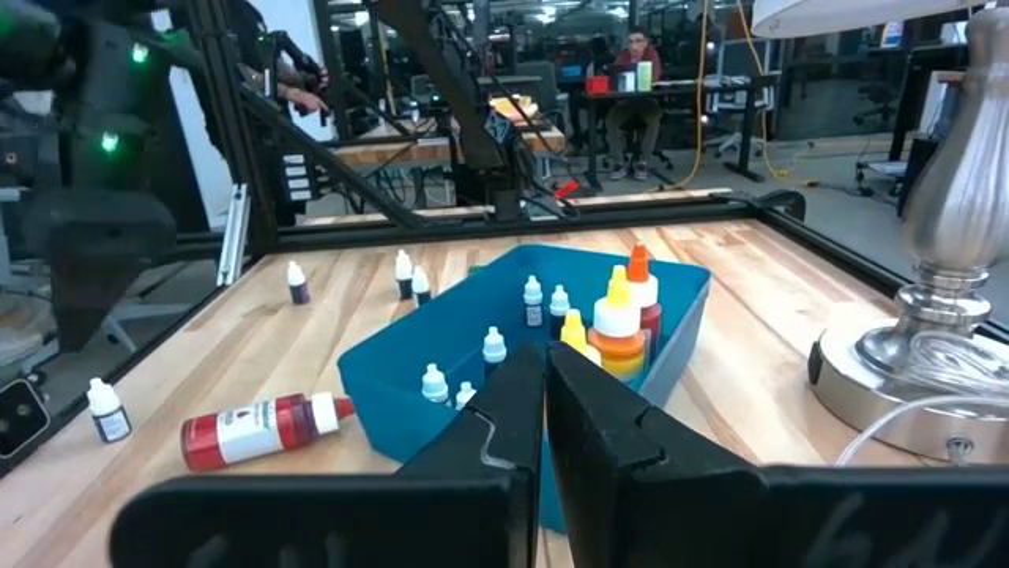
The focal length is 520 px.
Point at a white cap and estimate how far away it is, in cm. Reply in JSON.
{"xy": [323, 409], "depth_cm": 35.3}
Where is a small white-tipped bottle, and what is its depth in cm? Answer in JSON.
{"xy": [111, 418], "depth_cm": 37.6}
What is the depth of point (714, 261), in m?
0.615
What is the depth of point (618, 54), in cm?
356.5
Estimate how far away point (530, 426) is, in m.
0.070
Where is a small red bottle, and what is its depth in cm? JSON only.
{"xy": [278, 425], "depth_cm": 34.0}
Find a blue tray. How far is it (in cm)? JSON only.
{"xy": [435, 336], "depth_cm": 40.9}
